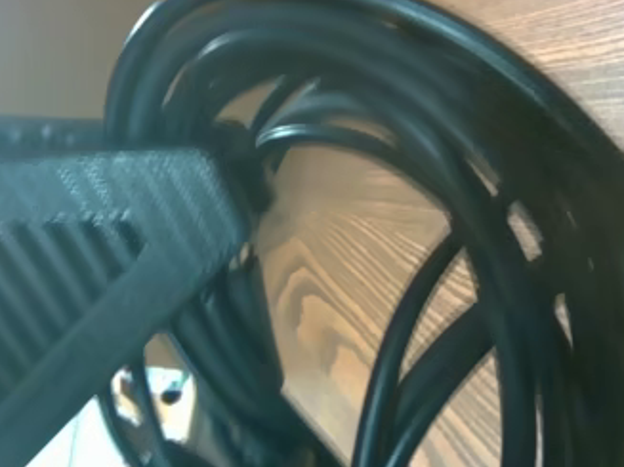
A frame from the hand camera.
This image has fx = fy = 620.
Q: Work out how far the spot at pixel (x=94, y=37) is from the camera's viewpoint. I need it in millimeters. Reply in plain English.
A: The depth is 800 mm.
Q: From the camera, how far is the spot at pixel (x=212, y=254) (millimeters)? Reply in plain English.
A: Estimated at 89 mm.
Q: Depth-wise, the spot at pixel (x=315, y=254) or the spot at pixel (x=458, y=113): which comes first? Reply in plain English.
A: That's the spot at pixel (x=458, y=113).
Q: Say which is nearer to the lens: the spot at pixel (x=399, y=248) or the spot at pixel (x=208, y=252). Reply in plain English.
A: The spot at pixel (x=208, y=252) is in front.
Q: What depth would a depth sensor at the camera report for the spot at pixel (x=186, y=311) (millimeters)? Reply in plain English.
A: Approximately 94 mm.
